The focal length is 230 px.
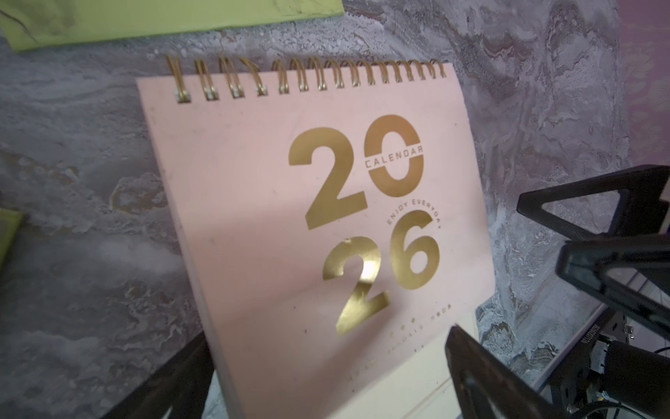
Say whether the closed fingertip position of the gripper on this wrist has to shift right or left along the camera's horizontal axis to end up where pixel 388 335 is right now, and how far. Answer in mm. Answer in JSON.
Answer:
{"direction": "right", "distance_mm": 26}

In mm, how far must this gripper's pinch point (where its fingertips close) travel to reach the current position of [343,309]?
12

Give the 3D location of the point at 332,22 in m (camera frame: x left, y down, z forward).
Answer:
(0.000, -0.108, 0.148)

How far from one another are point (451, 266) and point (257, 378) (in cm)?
10.6

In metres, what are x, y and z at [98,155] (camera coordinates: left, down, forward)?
(0.099, -0.020, 0.099)

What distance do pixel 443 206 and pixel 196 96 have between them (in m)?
0.119

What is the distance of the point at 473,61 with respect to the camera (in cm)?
20.9

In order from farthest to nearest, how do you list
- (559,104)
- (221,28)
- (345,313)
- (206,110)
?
(559,104) → (221,28) → (345,313) → (206,110)

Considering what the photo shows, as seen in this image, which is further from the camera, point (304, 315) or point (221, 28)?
point (221, 28)

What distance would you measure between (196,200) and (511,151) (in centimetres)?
27.7

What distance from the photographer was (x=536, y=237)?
253 millimetres

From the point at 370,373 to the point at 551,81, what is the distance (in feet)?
1.166

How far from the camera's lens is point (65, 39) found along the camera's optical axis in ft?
0.299

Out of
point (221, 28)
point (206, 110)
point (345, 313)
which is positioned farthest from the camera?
point (221, 28)

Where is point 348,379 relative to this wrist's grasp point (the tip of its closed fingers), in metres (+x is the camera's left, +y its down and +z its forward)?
(-0.007, 0.017, 0.003)

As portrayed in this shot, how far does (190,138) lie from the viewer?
0.243 ft

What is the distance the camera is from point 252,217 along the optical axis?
8.1 centimetres

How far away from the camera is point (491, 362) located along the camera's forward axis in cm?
7.2

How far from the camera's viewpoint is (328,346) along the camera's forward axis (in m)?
0.094

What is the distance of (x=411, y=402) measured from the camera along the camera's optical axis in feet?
0.443

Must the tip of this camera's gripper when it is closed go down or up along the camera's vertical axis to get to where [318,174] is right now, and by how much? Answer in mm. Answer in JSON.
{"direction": "up", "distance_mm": 62}

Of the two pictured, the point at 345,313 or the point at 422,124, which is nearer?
the point at 345,313

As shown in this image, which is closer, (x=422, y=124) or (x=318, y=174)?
(x=318, y=174)

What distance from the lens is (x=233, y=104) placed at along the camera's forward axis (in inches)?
3.15

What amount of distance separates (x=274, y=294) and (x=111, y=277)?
7.5cm

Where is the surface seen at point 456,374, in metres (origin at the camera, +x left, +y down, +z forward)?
(-0.046, 0.059, 0.088)
